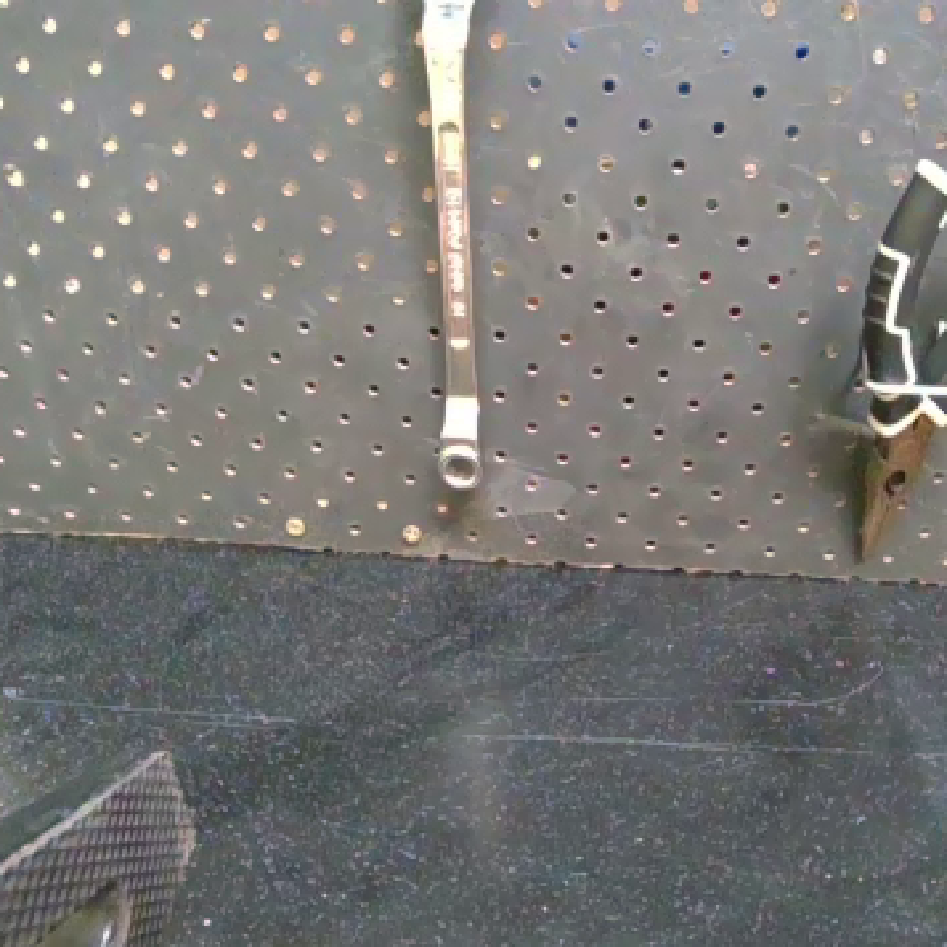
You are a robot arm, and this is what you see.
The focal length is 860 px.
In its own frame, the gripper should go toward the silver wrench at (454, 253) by 0.061 m left and 0.009 m up.
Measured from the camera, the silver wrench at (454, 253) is 0.310 m away.
